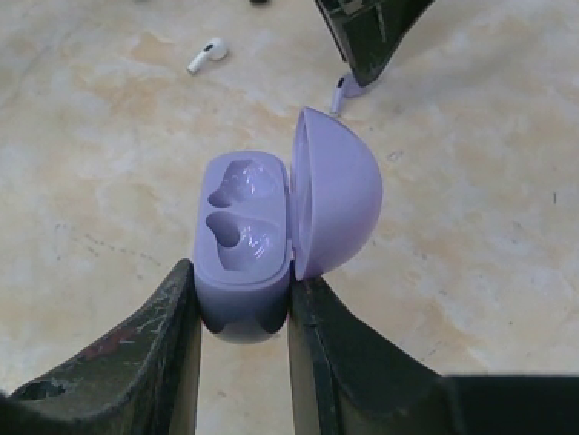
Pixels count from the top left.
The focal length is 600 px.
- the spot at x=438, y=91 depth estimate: 38.7 centimeters
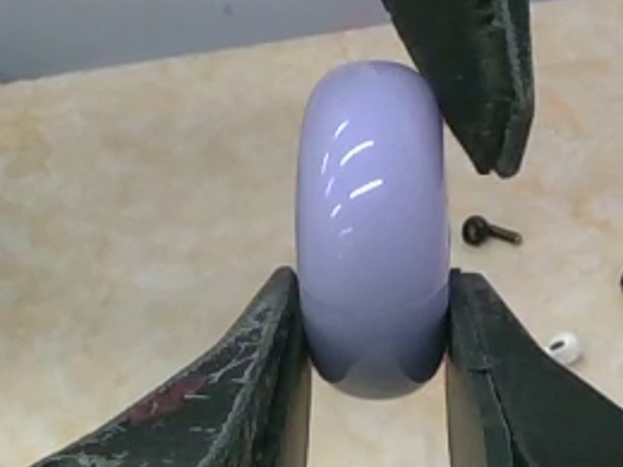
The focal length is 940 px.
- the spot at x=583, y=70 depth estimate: 66.3 centimeters
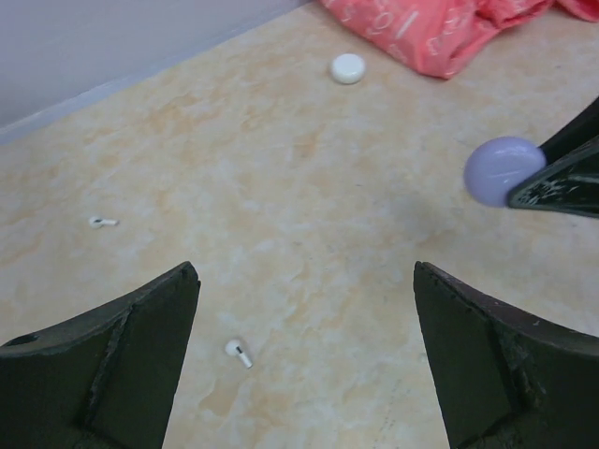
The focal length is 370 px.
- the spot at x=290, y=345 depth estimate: 36.8 centimeters
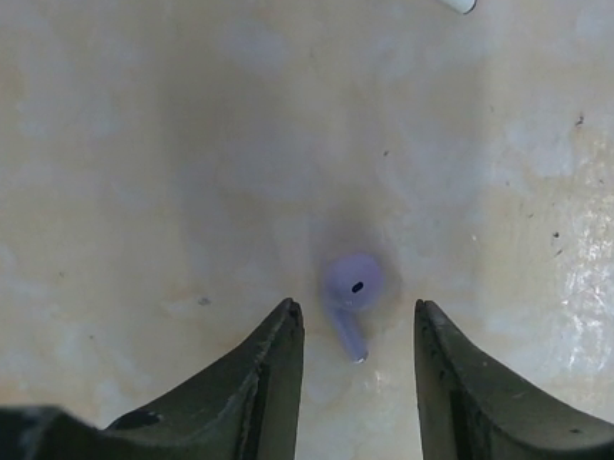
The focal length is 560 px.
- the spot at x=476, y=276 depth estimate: 15.8 centimeters
